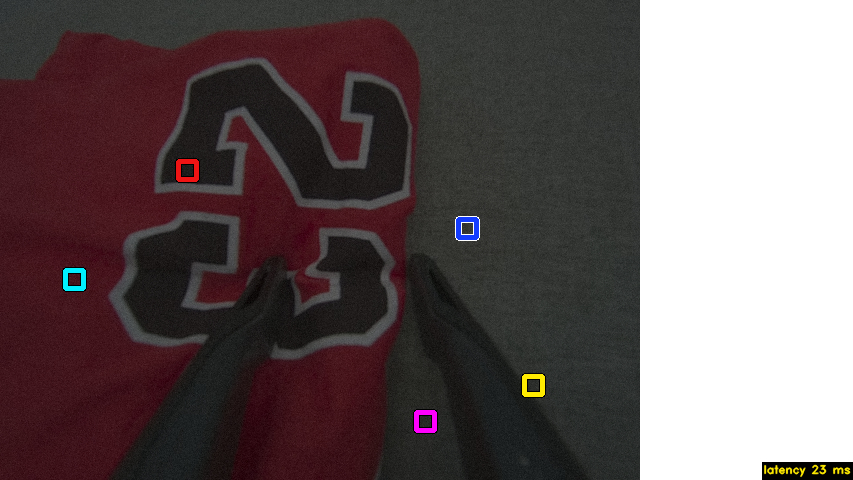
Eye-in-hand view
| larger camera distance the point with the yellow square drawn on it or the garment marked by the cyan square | the garment marked by the cyan square |
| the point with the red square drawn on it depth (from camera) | 10.2 cm |
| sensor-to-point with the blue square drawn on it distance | 10.0 cm |
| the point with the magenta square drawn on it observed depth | 8.1 cm |
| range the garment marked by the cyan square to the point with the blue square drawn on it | 12.2 cm |
